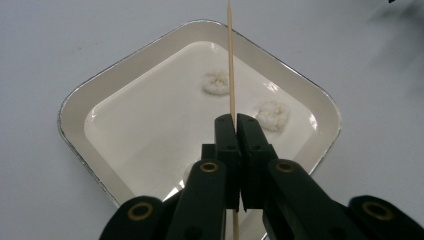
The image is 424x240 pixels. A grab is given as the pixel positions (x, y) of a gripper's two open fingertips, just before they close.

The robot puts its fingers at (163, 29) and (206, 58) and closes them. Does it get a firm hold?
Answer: Yes

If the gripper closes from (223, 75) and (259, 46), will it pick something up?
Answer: Yes

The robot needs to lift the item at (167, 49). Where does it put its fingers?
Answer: [[132, 49], [166, 80]]

